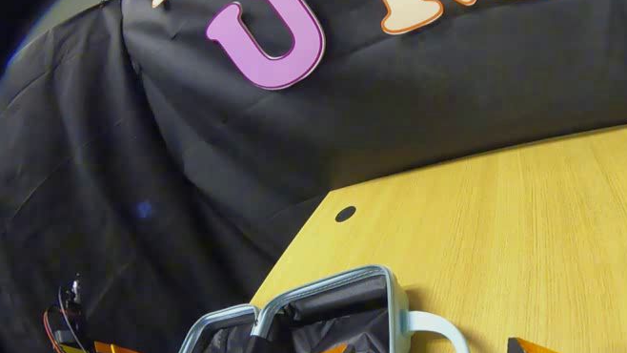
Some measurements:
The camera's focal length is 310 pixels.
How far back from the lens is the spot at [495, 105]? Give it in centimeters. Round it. Approximately 50 cm.
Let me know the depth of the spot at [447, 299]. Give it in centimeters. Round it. Approximately 33 cm.
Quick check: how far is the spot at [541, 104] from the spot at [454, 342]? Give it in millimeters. Approximately 509 mm.
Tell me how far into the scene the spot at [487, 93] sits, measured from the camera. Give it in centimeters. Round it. Approximately 50 cm.
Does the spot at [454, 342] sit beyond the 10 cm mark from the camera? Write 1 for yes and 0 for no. 1
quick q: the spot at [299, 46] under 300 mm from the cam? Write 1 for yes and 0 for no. 0
